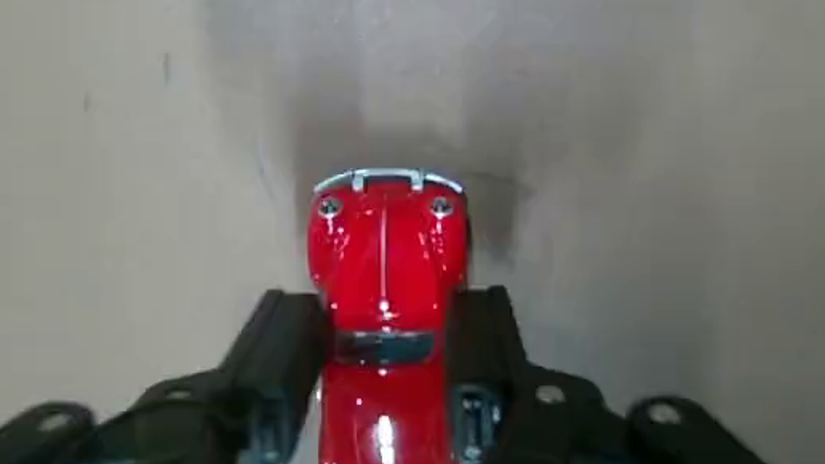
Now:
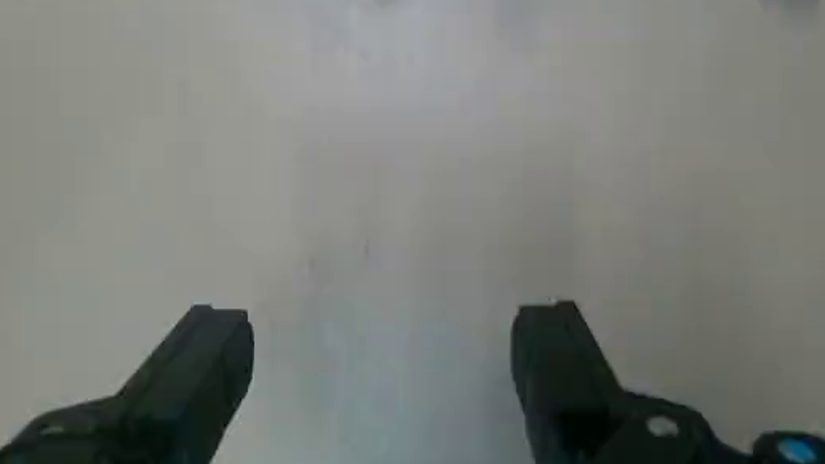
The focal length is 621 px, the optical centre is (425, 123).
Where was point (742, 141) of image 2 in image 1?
out of view
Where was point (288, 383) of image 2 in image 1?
[73, 284]
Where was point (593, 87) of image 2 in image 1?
out of view
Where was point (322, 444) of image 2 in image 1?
[132, 372]
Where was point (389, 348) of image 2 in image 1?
[216, 229]
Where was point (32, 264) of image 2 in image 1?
out of view
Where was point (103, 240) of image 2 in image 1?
out of view
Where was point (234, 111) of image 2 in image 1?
out of view
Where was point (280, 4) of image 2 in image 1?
out of view
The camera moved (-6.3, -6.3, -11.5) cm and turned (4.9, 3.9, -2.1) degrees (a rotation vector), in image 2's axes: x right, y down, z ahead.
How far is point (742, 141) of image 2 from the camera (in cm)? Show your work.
Match in image 1: out of view, so can't triangulate
Depth by eye ≈ 30.2 cm
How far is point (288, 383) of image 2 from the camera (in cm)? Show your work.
Match in image 1: (73, 284)
Lens distortion: small
Without the rotation = (73, 284) rotated by (-4.9, -3.9, 2.1) degrees = (-3, 336)
Shift in x = -3 − 288 = -291 px
Pixels from centre = -3 − 425 = -428 px
Depth = (focal length × move right − pixels from centre × move ahead) ÷ shift = (621 × (-6.3) − (-428) × (-11.5)) ÷ (-291) = (-3912.3 − 4922) ÷ (-291) = -8834.3 ÷ (-291) = 30.4 cm
